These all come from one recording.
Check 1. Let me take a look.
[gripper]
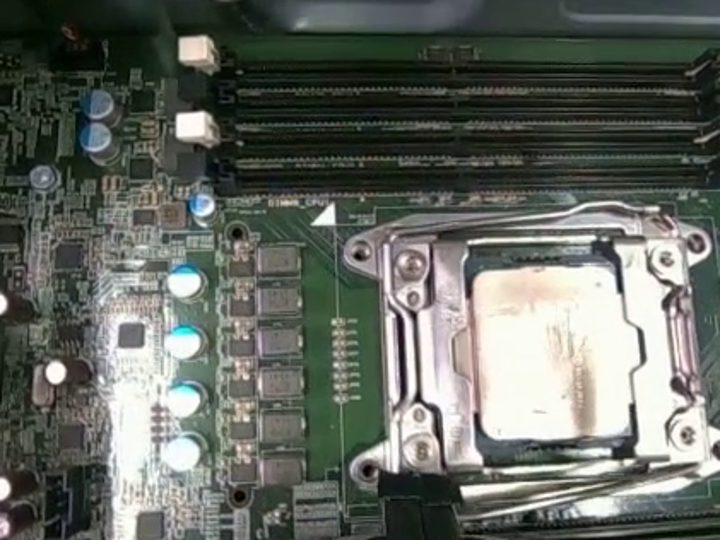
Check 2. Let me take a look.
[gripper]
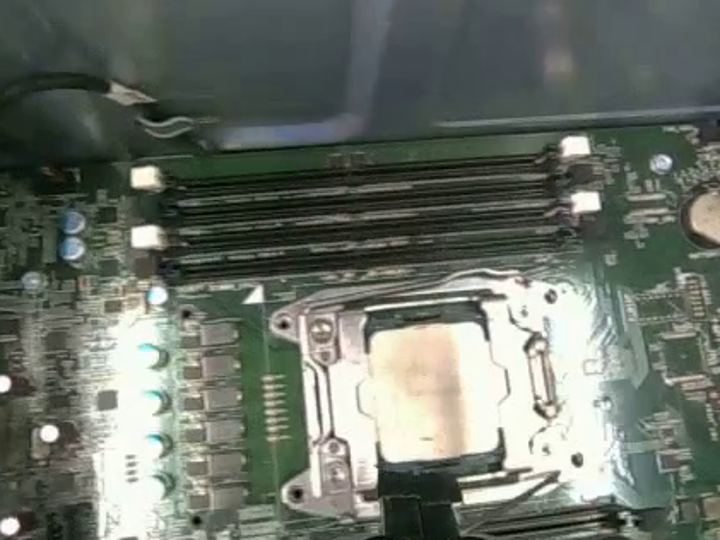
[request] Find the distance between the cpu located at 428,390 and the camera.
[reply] about 22.6 centimeters
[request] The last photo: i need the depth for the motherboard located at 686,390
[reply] about 23.9 centimeters
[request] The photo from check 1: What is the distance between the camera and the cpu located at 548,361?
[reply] about 17.4 centimeters
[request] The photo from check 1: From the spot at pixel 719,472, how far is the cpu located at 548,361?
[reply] about 5.8 centimeters
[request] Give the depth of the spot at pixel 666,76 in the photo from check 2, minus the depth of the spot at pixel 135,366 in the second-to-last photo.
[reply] 4.9 centimeters
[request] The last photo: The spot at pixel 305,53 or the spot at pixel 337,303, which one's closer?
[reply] the spot at pixel 305,53
